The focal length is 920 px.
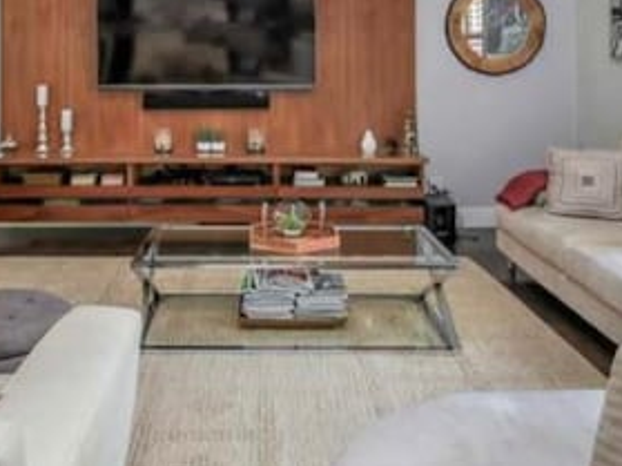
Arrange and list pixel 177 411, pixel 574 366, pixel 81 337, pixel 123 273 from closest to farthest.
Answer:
pixel 81 337
pixel 177 411
pixel 574 366
pixel 123 273

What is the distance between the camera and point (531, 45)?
677cm

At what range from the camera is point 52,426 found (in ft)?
5.85

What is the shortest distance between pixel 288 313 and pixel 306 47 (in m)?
2.83

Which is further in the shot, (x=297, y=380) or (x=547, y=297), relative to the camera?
(x=547, y=297)

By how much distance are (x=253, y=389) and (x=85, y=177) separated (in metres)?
3.32

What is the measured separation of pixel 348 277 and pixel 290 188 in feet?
4.22

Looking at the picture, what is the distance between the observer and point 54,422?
1.80 m

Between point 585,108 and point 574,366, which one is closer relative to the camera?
point 574,366

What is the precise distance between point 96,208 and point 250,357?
276 cm

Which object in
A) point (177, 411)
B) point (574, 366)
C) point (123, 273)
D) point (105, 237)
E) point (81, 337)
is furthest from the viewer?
point (105, 237)

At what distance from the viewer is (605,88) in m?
6.36

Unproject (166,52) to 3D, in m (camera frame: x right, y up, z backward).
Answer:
(-1.04, 1.30, -6.53)

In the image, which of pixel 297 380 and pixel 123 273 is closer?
pixel 297 380

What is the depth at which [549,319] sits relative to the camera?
4657 millimetres

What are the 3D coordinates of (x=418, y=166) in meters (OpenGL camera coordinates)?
(0.74, 0.47, -6.44)

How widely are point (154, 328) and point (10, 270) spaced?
174cm

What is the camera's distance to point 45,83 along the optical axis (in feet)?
21.5

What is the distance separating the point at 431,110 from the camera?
22.2ft

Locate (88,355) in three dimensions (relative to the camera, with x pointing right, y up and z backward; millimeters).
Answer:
(-517, -283, -2137)

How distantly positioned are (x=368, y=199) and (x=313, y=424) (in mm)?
3306

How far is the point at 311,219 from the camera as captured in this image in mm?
4913

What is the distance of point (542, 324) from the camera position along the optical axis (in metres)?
4.57
